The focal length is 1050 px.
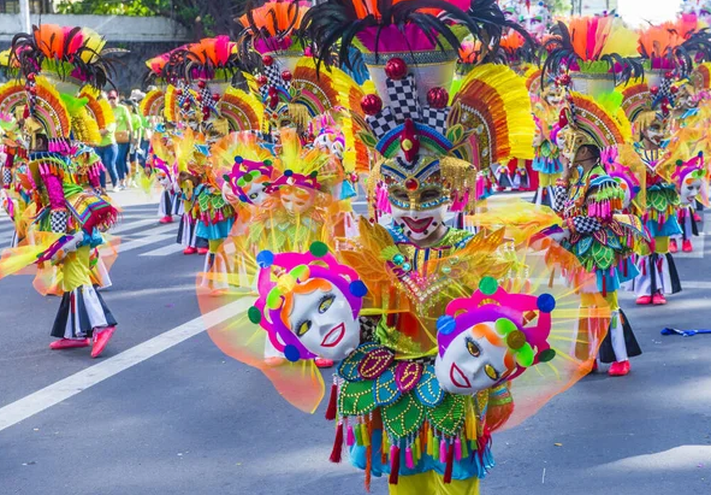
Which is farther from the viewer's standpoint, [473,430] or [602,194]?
[602,194]

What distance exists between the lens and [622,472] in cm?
537

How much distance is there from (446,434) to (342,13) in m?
1.52

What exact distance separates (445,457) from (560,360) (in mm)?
527

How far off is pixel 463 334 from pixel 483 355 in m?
0.09

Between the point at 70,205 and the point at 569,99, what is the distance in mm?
3662

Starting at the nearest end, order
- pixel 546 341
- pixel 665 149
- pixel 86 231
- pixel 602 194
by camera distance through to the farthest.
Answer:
pixel 546 341 → pixel 602 194 → pixel 86 231 → pixel 665 149

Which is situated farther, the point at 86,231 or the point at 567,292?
the point at 86,231

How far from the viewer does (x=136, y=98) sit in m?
22.2

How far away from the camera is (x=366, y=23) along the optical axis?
3612mm

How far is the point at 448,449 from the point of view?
368 cm

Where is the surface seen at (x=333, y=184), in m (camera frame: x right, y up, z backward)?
(-0.16, 0.46, -7.69)

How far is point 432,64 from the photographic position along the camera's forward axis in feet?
12.2

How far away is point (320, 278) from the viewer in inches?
139

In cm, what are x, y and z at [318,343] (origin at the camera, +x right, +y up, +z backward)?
(-13, -33, -354)

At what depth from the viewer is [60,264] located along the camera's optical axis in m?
8.02

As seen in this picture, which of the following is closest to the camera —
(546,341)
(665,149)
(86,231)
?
(546,341)

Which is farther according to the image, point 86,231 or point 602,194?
point 86,231

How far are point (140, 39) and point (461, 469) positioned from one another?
3189cm

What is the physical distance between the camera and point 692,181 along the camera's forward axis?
401 inches

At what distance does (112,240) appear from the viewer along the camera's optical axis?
8.71 meters

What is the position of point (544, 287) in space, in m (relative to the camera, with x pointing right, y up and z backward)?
(0.66, -0.14, -3.63)

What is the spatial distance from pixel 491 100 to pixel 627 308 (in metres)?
5.90
